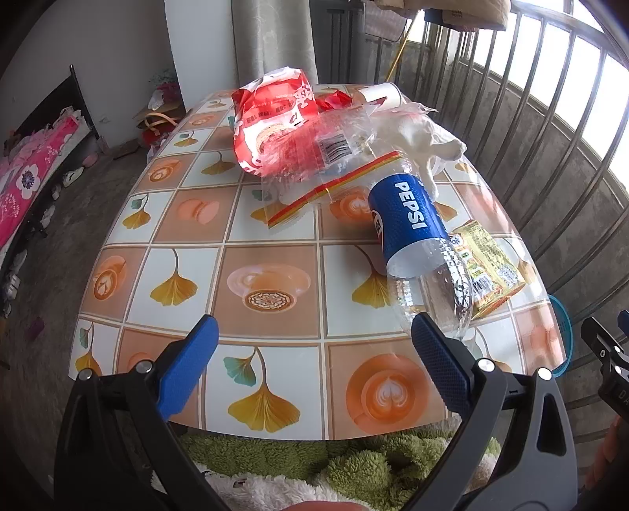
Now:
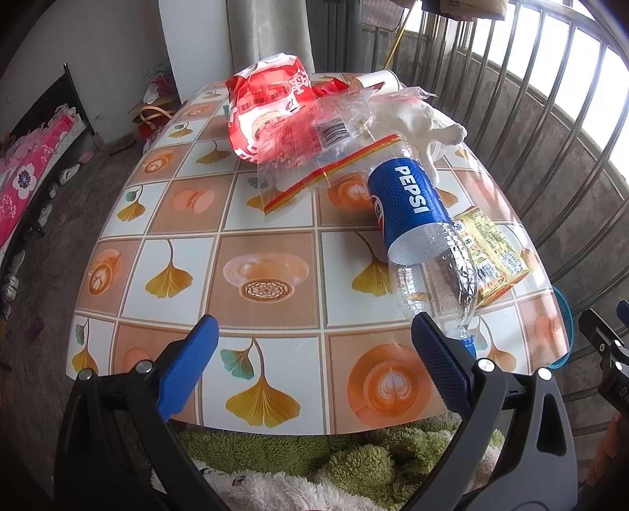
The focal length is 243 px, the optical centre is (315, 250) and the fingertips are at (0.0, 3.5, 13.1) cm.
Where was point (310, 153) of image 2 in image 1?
[313, 169]
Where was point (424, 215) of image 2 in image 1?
[422, 231]
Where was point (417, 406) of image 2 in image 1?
[413, 414]
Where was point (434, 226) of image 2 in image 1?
[431, 241]
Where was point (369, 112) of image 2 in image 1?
[371, 128]
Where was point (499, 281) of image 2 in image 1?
[496, 293]
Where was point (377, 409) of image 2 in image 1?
[375, 417]
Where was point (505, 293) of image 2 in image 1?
[501, 304]
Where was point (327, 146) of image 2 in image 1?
[329, 162]
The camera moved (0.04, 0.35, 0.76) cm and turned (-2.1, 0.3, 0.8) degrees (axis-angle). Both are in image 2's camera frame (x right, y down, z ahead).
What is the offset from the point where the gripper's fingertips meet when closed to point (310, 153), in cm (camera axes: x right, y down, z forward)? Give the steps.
In image 1: (313, 169)
Lens distortion: small
Corrected for the turn = (313, 169) rotated by (2.1, -0.3, -0.8) degrees = (310, 159)
Disparity in y = 159 − 153 = 6 px, too small to triangulate
Depth ≈ 18.9 cm
Right of the camera ≈ -0.4 cm
Down from the camera ≈ -8.0 cm
From the fingertips = (right, down, depth) − fingertips = (-0.4, -8.0, 18.9) − (0.0, 3.5, 13.1) = (-0.4, -11.5, 5.8) cm
Between the fingers? no
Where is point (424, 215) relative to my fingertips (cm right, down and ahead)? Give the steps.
In image 1: (422, 231)
Lens distortion: small
Corrected for the turn = (422, 231) rotated by (2.1, -0.3, -0.8) degrees = (421, 221)
Disparity in y = 221 − 215 = 6 px, too small to triangulate
Depth ≈ 16.3 cm
Right of the camera ≈ 7.9 cm
Down from the camera ≈ -2.5 cm
From the fingertips = (right, down, depth) − fingertips = (7.9, -2.5, 16.3) − (0.0, 3.5, 13.1) = (7.9, -6.0, 3.2) cm
Between the fingers? no
